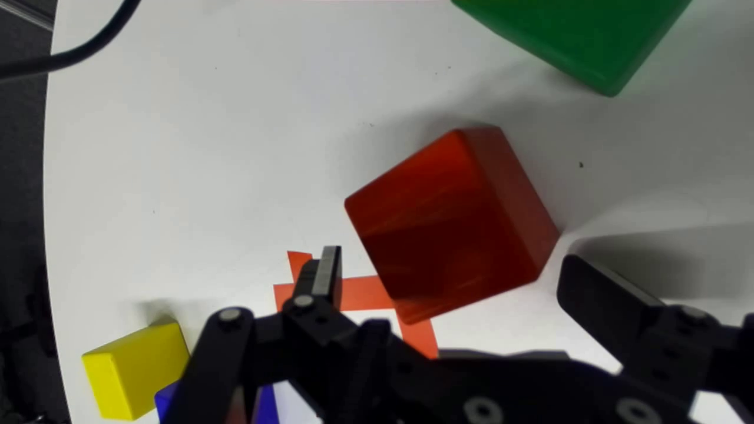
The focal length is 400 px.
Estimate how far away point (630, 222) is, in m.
0.141
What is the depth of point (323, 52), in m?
0.195
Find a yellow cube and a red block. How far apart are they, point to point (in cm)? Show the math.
Yellow cube: pixel (137, 364), depth: about 28.0 cm
Red block: pixel (456, 230), depth: about 12.0 cm
Offset across the image: about 21.3 cm
Depth offset = 28.0 - 12.0 = 16.0 cm
Total distance = sqrt(offset across the image^2 + depth offset^2) = sqrt(21.3^2 + 16.0^2) = 26.6 cm
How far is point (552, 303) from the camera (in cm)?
16.0
